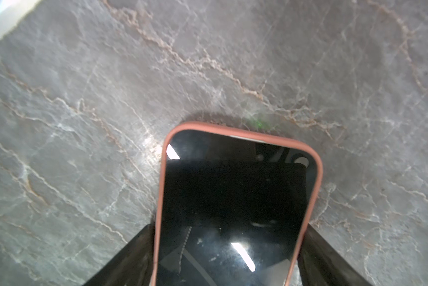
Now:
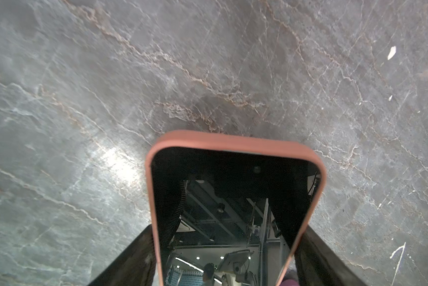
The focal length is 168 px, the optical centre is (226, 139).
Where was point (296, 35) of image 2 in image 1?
[403, 24]
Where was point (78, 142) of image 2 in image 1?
[116, 161]
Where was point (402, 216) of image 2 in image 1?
out of view
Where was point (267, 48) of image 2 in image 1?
[354, 45]
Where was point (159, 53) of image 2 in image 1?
[205, 60]
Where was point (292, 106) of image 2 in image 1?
[383, 128]
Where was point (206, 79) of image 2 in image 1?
[262, 91]
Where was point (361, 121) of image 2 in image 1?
out of view
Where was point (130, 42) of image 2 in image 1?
[173, 48]
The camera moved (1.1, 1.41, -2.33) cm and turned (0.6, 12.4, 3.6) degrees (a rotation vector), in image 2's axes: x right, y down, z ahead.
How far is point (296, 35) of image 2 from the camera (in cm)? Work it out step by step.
Same point in image 1: (403, 24)
Lens distortion: small, but non-square pixels can throw off triangulation
Depth by eye ≈ 11.3 cm
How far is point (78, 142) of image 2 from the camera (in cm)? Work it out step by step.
Same point in image 1: (116, 161)
Lens distortion: small
Without the rotation = (116, 161) rotated by (-0.6, -12.4, -3.6) degrees = (56, 177)
Disparity in y = 177 - 142 = 35 px
Pixels from centre = 177 - 139 = 38 px
Depth = (focal length · move down - pixels from centre · move ahead) / disparity = (168 · 1.41 - 38 · (-2.33)) / 35 = (236.88 - (-88.54)) / 35 = 325.42 / 35 = 9.3 cm
